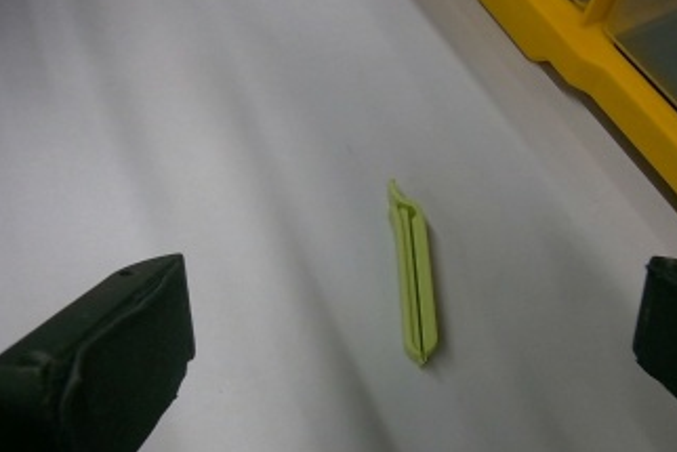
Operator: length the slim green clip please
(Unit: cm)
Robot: Maybe 5.8 cm.
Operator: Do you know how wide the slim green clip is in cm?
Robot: About 1.2 cm.
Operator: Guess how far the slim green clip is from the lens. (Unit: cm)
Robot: Depth: 15.4 cm.
